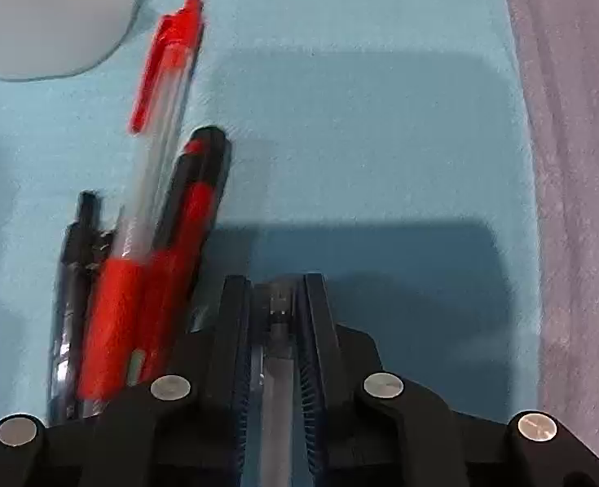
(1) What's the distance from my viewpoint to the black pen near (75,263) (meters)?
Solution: 0.127 m
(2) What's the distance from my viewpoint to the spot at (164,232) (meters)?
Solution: 0.128 m
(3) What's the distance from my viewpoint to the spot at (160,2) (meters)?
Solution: 0.153 m
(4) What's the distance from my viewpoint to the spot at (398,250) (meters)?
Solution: 0.134 m
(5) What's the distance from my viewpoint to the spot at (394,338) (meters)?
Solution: 0.129 m
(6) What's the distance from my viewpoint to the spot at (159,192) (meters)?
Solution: 0.136 m
